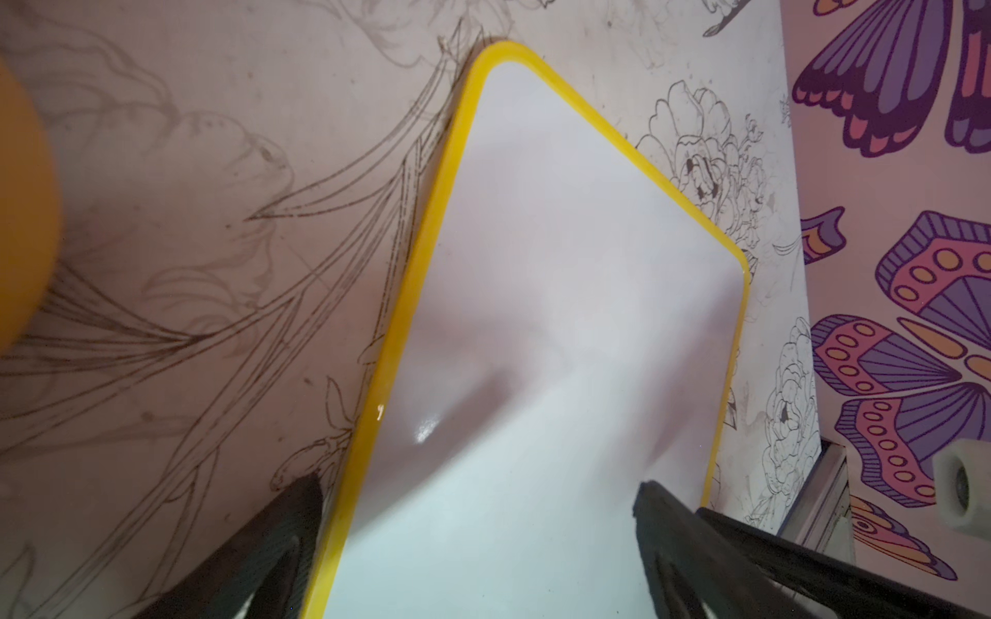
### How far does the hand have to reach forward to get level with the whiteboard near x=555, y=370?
Approx. 4.7 centimeters.

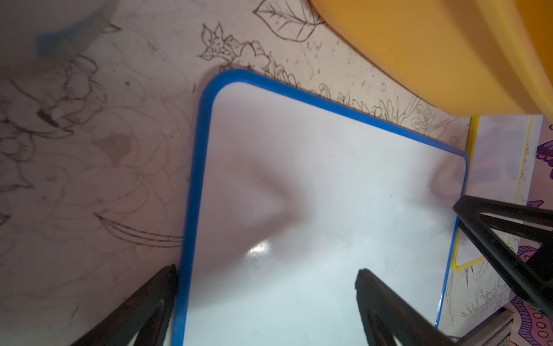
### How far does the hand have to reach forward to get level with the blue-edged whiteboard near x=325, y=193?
Approx. 5.2 centimeters.

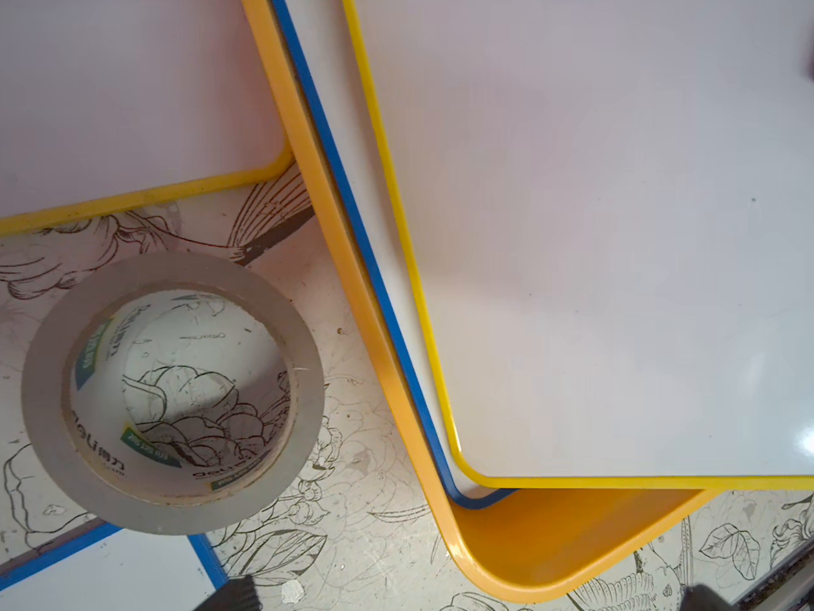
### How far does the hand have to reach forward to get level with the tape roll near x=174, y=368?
Approx. 12.2 centimeters.

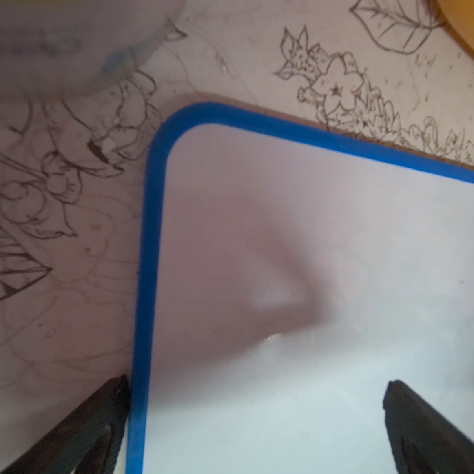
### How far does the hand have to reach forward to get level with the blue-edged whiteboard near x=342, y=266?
Approx. 4.0 centimeters.

